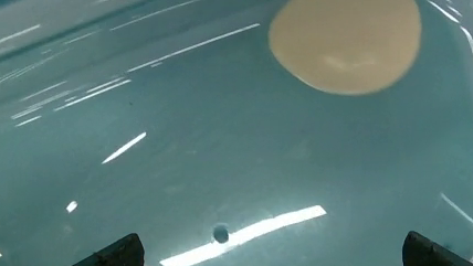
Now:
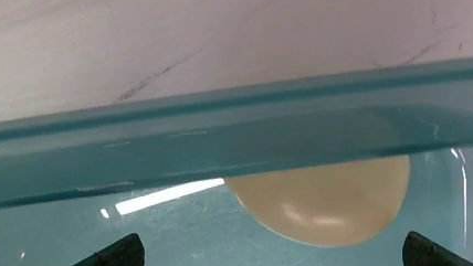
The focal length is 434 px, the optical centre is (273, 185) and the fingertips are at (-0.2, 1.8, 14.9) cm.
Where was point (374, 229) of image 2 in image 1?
[405, 62]
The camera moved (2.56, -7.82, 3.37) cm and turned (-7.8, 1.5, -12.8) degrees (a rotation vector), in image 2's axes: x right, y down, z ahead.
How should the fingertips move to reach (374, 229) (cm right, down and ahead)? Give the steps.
Same point in image 1: (405, 62)
Lens distortion: small
Corrected for the turn = (405, 62) rotated by (7.8, -1.5, 12.8) degrees = (430, 30)
Shift in y = 30 - 229 = -199 px
Pixels from centre = 30 - 185 = -155 px
Depth = (focal length * move down - pixels from centre * move ahead) / shift = (434 * (-7.82) - (-155) * 3.37) / (-199) = (-3393.88 - (-522.35)) / (-199) = -2871.53 / (-199) = 14.4 cm
Right of the camera = (x - centre x) * depth / focal length = (374 - 273) * 14.4 / 434 = 3.4 cm
Down from the camera = (y - centre y) * depth / focal length = (229 - 185) * 14.4 / 434 = 1.5 cm
From the fingertips = (right, down, depth) - fingertips = (3.4, 1.5, 14.4) - (-0.2, 1.8, 14.9) = (3.6, -0.3, -0.5) cm
If I closed now, would that point be between the fingertips? maybe
